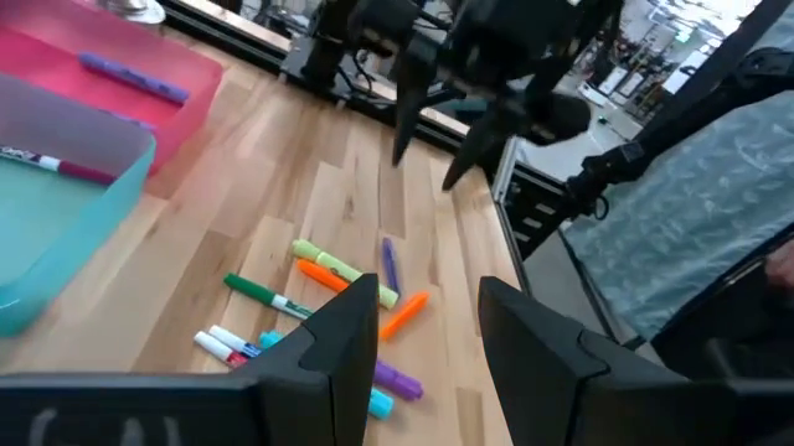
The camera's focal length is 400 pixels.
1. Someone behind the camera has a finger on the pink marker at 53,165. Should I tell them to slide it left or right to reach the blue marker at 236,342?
right
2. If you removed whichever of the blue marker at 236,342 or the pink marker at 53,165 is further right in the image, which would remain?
the pink marker
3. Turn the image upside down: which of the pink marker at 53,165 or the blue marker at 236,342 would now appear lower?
the pink marker
